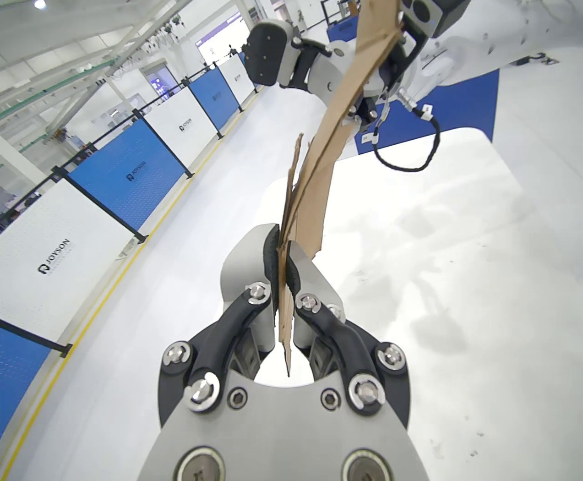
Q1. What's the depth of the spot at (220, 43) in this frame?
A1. ~204.2 inches

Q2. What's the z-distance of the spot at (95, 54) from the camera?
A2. ~173.6 inches

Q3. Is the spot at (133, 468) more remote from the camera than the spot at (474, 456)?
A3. yes

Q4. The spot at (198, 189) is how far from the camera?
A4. ~121.5 inches

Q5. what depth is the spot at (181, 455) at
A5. ~1.8 inches

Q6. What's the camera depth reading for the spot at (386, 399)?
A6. ~2.4 inches

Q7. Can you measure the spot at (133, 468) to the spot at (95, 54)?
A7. ~290.1 inches

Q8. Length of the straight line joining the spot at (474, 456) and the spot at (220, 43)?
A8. ~290.4 inches

